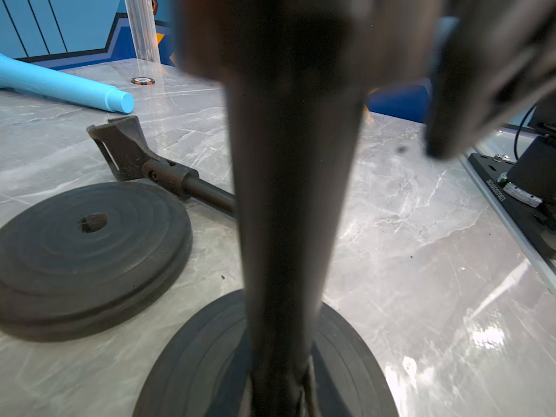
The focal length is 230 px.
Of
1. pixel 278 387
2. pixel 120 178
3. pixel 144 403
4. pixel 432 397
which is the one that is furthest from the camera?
pixel 120 178

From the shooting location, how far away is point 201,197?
19.1 cm

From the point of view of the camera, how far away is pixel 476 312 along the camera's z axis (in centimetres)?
16.3

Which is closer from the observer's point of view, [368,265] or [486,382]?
[486,382]

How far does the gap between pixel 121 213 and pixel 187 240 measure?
46 mm

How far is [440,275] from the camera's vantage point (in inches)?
7.24

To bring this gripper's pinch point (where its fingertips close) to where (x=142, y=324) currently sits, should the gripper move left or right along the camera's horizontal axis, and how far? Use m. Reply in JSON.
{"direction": "left", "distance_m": 0.075}

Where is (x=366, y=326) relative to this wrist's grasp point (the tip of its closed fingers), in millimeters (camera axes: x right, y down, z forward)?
(54, 19, 49)

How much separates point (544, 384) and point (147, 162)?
299 millimetres

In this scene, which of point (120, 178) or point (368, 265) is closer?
point (368, 265)

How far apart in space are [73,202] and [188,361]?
0.130 metres

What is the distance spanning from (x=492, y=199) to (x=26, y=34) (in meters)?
0.762

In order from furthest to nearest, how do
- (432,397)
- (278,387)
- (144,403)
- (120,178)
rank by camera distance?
(120,178), (432,397), (144,403), (278,387)

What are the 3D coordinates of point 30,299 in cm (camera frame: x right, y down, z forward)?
(-11.9, 4.1, 11.4)

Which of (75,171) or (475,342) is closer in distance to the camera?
(475,342)

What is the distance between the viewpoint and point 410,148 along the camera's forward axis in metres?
0.368

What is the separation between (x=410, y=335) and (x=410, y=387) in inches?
1.11

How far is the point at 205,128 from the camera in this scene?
1.063 feet

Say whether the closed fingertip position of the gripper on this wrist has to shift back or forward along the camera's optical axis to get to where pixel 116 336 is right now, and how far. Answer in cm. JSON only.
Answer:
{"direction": "forward", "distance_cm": 2.7}

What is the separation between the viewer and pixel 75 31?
0.475 meters

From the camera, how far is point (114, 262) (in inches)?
5.17

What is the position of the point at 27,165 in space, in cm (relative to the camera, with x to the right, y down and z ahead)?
(-23.2, -3.7, 21.6)

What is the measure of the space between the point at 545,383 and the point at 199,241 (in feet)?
0.745

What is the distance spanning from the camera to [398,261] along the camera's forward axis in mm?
189

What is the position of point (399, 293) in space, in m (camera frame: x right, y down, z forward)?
(0.086, 0.056, 0.166)

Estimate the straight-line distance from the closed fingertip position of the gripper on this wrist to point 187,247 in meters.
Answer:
0.093

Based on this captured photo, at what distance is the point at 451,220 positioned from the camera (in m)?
0.239
